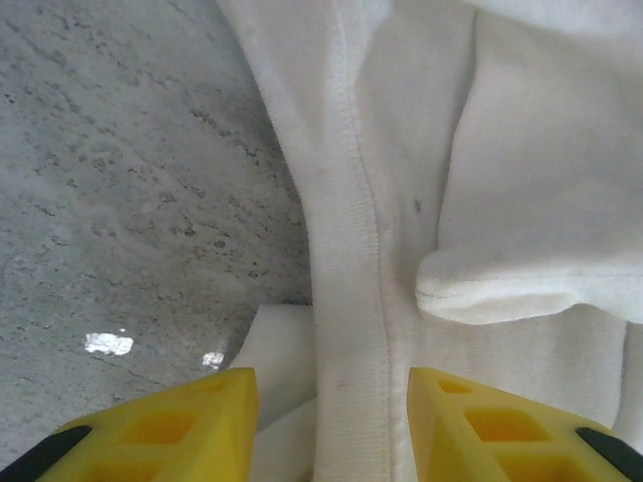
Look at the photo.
Can you tell me which way the gripper should slide sideways to line up with the small pale scrap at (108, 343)?
left
which way from the white cloth at (460, 140) are the jaws in the image, right or left?
left
Would going 10cm forward take the gripper's fingertips beyond the white cloth at (460, 140)? Yes or no?
yes
